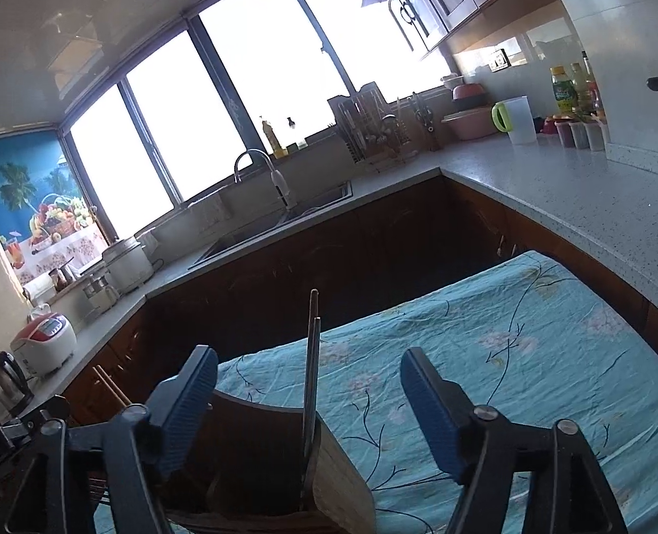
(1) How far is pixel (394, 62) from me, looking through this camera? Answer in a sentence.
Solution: From the lens, pixel (394, 62) is about 58.8 inches away.
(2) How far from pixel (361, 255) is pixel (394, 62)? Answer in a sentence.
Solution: The estimated distance from pixel (361, 255) to pixel (394, 62) is 46.9 inches.
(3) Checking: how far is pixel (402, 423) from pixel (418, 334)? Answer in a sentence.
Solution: The estimated distance from pixel (418, 334) to pixel (402, 423) is 5.7 inches.
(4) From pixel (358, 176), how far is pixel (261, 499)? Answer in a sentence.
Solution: distance from pixel (358, 176) to pixel (261, 499) is roughly 58.6 inches
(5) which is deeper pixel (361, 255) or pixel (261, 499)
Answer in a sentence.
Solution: Between pixel (261, 499) and pixel (361, 255), the one that lies farther from the camera is pixel (361, 255).
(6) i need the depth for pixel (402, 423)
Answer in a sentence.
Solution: Pixel (402, 423) has a depth from the camera of 11.9 inches.
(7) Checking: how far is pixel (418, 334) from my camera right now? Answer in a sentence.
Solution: From the look of it, pixel (418, 334) is 16.5 inches from the camera.
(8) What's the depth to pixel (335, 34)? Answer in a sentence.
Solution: In camera coordinates, pixel (335, 34) has a depth of 57.2 inches.
